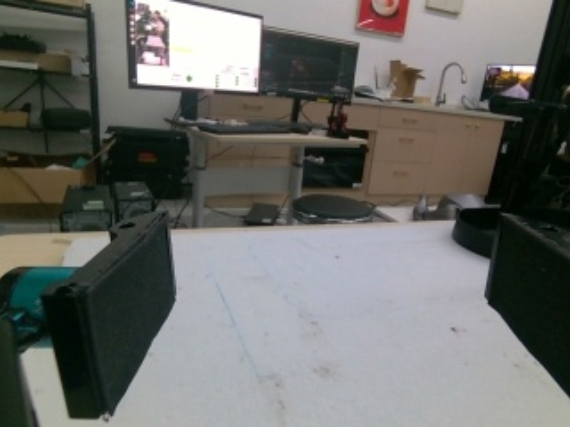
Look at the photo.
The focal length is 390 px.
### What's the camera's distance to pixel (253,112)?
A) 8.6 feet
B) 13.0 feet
A

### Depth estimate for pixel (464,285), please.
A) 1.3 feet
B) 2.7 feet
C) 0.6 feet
A

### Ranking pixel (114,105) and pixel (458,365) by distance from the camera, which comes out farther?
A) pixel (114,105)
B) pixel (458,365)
A

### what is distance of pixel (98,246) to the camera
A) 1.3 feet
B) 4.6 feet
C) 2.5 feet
A

